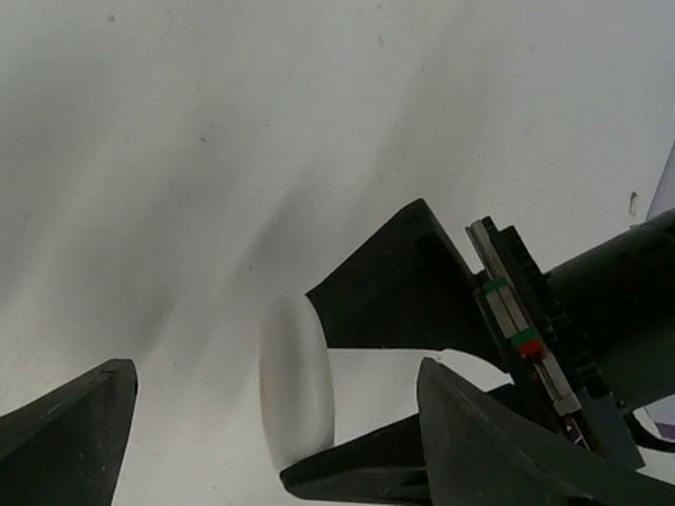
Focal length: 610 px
depth of the surface at x=428, y=215: 9.2 inches
depth at the surface at x=530, y=474: 3.1 inches
nearer to lens (the surface at x=3, y=181 / the surface at x=420, y=483): the surface at x=420, y=483
3D distance between the surface at x=428, y=215 and the surface at x=3, y=181: 6.5 inches
the surface at x=140, y=348 distance from lens: 11.0 inches
d(the surface at x=471, y=345, the surface at x=140, y=348): 6.0 inches
3D distance between the surface at x=530, y=474 and the surface at x=349, y=324: 6.6 inches
